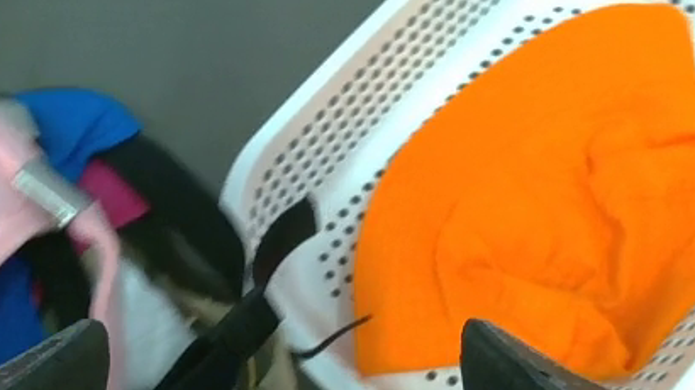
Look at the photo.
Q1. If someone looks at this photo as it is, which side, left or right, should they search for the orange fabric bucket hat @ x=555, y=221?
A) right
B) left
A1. A

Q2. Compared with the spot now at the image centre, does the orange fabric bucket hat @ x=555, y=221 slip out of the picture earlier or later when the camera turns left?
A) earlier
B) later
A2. A

